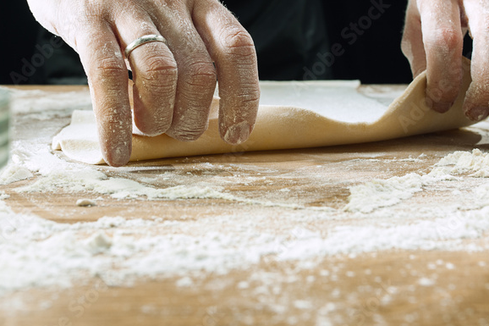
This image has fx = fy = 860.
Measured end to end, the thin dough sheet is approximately 337 millimetres.
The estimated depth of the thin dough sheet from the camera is 682 millimetres.
